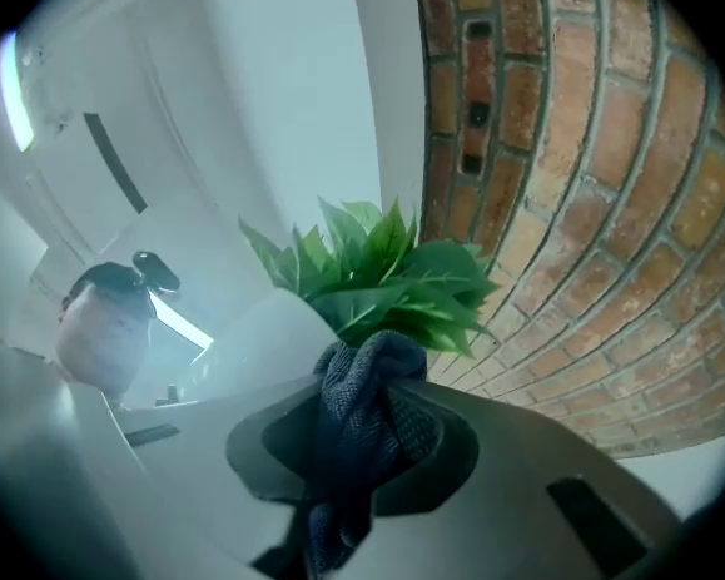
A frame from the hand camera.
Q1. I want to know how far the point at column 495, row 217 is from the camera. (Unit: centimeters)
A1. Around 25.9 cm

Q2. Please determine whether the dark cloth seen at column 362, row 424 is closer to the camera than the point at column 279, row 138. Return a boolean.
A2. True

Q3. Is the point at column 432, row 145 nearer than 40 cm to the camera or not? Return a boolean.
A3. True

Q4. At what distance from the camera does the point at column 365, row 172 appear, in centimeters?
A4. Around 24.8 cm

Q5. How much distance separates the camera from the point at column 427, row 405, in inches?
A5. Around 2.6 in

